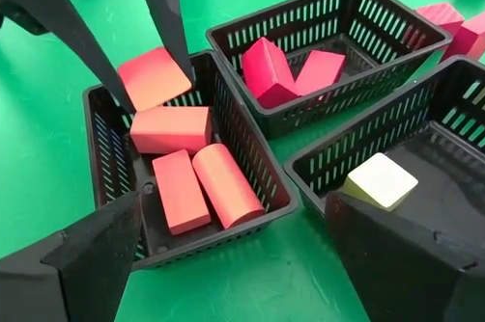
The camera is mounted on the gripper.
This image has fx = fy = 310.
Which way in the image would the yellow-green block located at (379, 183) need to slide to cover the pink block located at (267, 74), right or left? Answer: left
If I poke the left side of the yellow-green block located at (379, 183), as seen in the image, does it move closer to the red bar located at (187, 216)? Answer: no
